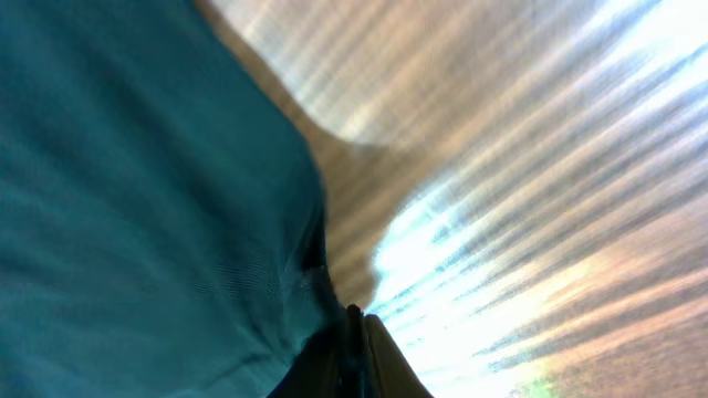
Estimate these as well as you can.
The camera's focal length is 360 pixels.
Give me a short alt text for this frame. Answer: Close-up of dark teal cloth on a shiny wood-look surface, with dark gripper tips at the bottom edge.
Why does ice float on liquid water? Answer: Ice is less dense than liquid water because its molecules sit in a more open crystal structure.
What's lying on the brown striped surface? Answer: A piece of dark teal fabric is lying on it.
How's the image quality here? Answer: Blurry, with strong glare on the right
Camera distance of the fabric located at column 144, row 199? Use a full sentence. Answer: Measured from the camera, the fabric located at column 144, row 199 is 0.105 m away.
Could you check which is nearer to the camera, the spot at column 360, row 118 or the spot at column 501, row 318? Use a full sentence. Answer: Weighing the spot at column 360, row 118 against the spot at column 501, row 318 for camera distance, the nearer is the spot at column 360, row 118.
What's the camera's distance to the spot at column 638, row 70? Use a full sentence. Answer: The z-distance from the camera to the spot at column 638, row 70 is 0.074 m.
